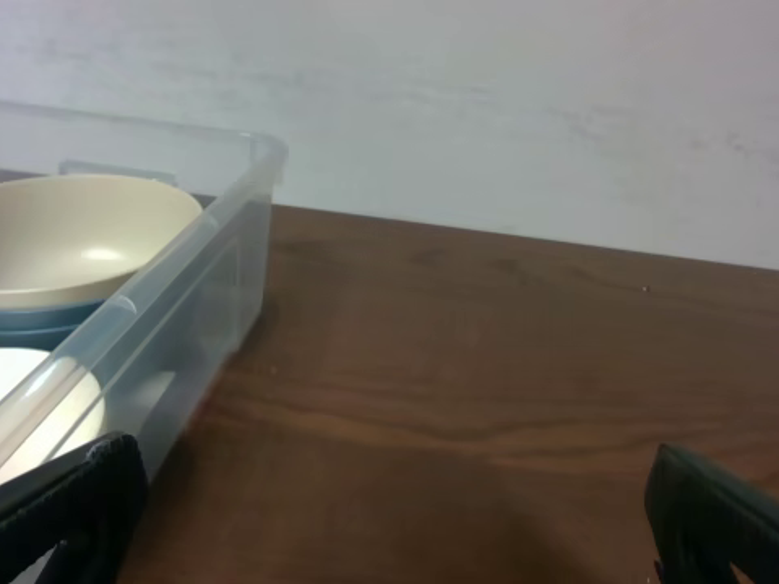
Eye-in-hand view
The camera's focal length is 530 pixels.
Operator: Relative to the gripper, how far over to the left or right is the container at pixel (x=156, y=341)?
A. 10cm right
B. 10cm left
Robot: B.
Operator: How far does the hand have to reach forward to get level with the container at pixel (x=156, y=341)?
A. 13cm
B. 6cm
Robot: A.
